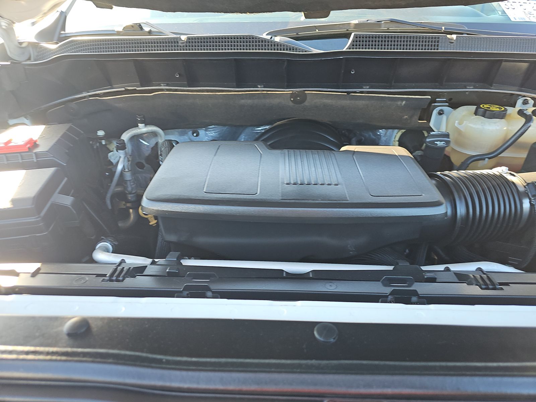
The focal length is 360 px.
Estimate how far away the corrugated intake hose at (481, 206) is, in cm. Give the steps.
Endpoints: (430, 176), (531, 212)
True span ~ 21.2 cm
Span in the image = sqrt((531 - 430)**2 + (212 - 176)**2) = 107 px
Depth = focal length * true span / span in the image = 360 * 21.2 / 107 = 71.3 cm
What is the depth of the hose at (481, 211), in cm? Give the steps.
Endpoints: (430, 175), (527, 221)
True span ~ 21.2 cm
Span in the image = sqrt((527 - 430)**2 + (221 - 175)**2) = 107 px
Depth = focal length * true span / span in the image = 360 * 21.2 / 107 = 71.3 cm
